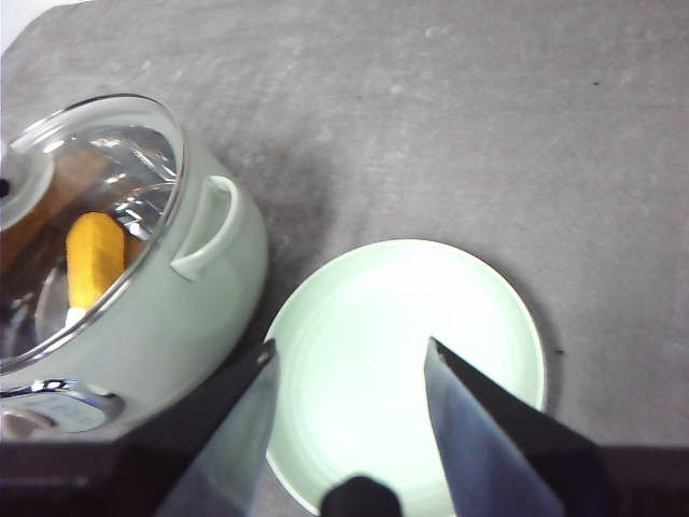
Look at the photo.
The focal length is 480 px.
end effector lateral offset to the steamer near (206, 280) (m; positive means right) = -0.101
depth reading for the steamer near (206, 280) (m) = 0.335
fingertip distance (the plate near (484, 312)) (m) = 0.226
sideways move to the yellow-orange corn near (92, 257) (m; use signs: + is right) = -0.210
the yellow-orange corn near (92, 257) forward separation from the jaw tips along the tool axis (m) = 0.251
